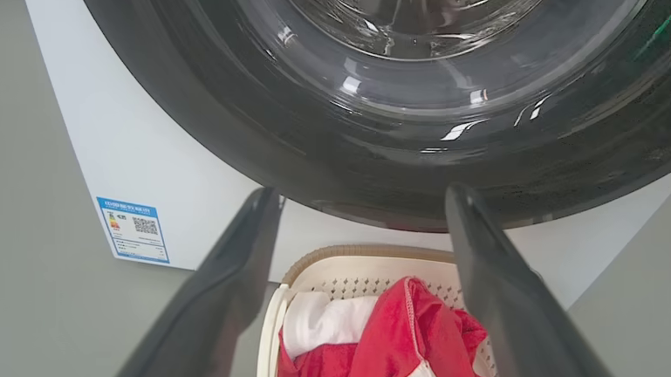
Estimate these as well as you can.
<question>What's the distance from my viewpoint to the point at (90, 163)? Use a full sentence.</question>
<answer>The distance between the lens and the point at (90, 163) is 45.0 cm.</answer>
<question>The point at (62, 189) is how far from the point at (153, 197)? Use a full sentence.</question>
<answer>From the point at (153, 197) to the point at (62, 189) it is 25.8 cm.</answer>
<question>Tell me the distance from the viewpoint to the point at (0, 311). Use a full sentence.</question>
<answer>In camera coordinates, the point at (0, 311) has a depth of 51.1 cm.</answer>
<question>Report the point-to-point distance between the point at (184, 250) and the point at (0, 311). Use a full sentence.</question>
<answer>In the real scene, the point at (184, 250) and the point at (0, 311) are separated by 21.8 cm, point to point.</answer>
